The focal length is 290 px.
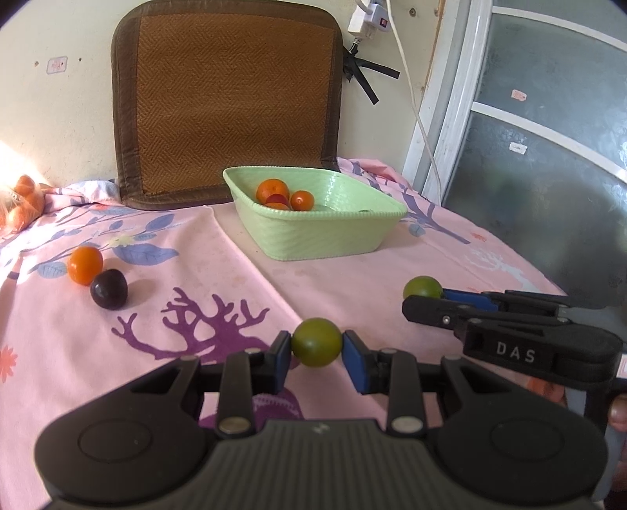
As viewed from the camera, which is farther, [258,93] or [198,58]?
[258,93]

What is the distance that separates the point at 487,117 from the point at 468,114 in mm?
48

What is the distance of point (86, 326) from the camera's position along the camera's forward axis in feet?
0.487

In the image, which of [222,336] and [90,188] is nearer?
[222,336]

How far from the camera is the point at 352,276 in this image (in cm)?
26.6

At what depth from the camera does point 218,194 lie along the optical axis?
1.250 feet

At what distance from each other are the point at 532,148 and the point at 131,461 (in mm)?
675

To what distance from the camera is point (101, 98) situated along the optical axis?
272 millimetres

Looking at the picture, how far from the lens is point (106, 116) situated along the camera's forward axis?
0.293m

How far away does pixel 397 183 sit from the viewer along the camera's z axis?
613 mm

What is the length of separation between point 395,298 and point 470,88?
0.570 metres

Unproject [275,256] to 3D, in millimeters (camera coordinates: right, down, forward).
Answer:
(-41, -12, 262)

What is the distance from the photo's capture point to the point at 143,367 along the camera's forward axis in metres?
0.140

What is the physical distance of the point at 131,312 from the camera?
0.172 metres

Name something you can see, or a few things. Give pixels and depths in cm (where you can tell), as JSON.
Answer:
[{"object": "glass door", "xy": [548, 137]}, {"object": "white cable", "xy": [414, 103]}, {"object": "green fruit", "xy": [317, 342], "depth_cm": 14.3}, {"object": "light green basket", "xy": [325, 235], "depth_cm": 26.0}, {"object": "dark plum", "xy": [108, 290], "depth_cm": 16.0}, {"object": "brown woven cushion", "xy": [231, 98], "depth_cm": 37.7}]

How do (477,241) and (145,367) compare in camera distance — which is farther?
(477,241)

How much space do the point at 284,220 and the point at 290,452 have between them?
195mm

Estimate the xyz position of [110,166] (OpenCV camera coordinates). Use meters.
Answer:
(-0.319, -0.156, 0.339)
